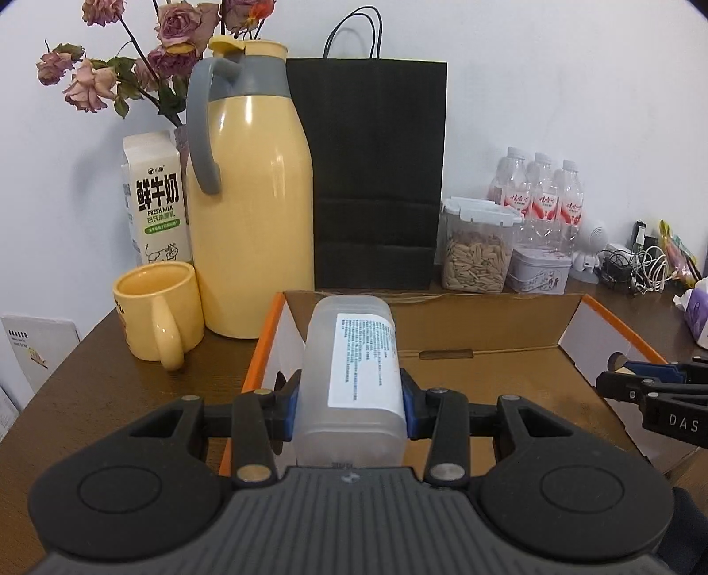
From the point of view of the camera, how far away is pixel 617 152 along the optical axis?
1.613 feet

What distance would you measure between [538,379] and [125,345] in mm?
451

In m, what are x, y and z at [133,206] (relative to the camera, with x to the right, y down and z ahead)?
(-0.273, -0.112, 0.338)

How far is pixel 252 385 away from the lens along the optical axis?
6.90 inches

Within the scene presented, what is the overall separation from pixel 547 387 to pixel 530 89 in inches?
20.33

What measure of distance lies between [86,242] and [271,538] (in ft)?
2.509

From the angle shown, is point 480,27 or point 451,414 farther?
point 480,27

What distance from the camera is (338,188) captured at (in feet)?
1.407

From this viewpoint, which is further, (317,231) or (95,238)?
(95,238)

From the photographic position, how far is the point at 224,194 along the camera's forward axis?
277 mm

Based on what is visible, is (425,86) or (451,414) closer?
(451,414)

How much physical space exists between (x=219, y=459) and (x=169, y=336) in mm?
114

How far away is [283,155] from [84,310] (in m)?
0.684

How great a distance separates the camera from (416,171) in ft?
1.355

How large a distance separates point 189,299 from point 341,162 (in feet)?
0.850

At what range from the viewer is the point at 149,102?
43.9cm

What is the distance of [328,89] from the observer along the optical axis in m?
0.375

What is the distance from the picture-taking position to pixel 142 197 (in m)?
0.340

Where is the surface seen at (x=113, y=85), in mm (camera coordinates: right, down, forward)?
(-294, -259, 263)

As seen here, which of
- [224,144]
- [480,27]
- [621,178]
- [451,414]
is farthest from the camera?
[621,178]

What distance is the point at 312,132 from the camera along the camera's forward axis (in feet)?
1.313

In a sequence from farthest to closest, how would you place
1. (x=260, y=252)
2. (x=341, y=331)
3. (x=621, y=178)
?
(x=621, y=178) > (x=260, y=252) > (x=341, y=331)

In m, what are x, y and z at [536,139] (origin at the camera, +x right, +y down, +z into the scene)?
(0.341, -0.288, 0.493)
